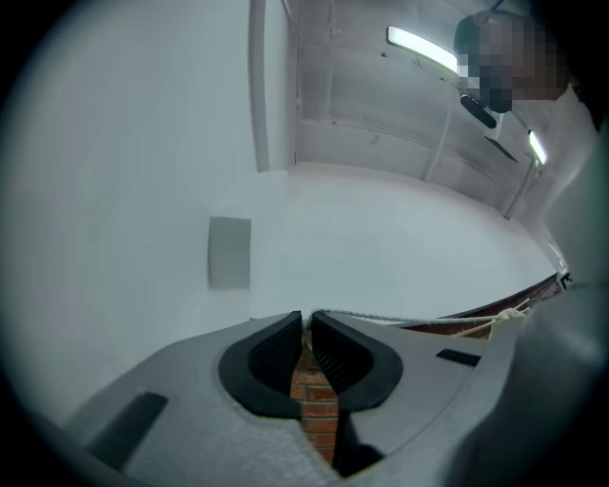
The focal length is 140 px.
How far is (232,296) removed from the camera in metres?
0.414

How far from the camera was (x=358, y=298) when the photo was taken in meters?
0.474

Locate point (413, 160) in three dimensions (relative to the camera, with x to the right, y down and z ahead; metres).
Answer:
(1.362, -1.002, 1.361)

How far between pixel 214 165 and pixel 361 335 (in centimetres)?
57.1

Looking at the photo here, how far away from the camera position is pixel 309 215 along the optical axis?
81.0 cm

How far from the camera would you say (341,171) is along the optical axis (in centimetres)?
137.5

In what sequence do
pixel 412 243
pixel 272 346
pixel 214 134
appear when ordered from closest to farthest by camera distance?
pixel 272 346 < pixel 214 134 < pixel 412 243

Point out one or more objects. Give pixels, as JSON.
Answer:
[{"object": "cord", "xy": [409, 321]}]

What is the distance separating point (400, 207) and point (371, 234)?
46.1cm

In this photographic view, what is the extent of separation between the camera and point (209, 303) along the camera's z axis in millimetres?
384

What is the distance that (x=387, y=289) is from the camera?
491 mm

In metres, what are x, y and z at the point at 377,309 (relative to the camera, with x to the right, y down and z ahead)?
(0.261, 0.239, 0.440)

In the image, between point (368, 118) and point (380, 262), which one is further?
point (368, 118)

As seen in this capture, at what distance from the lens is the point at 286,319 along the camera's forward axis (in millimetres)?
92

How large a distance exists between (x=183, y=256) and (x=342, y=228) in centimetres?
68.0

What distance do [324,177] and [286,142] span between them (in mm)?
476

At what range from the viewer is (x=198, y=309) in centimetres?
36.5

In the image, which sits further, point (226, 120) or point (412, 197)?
point (412, 197)
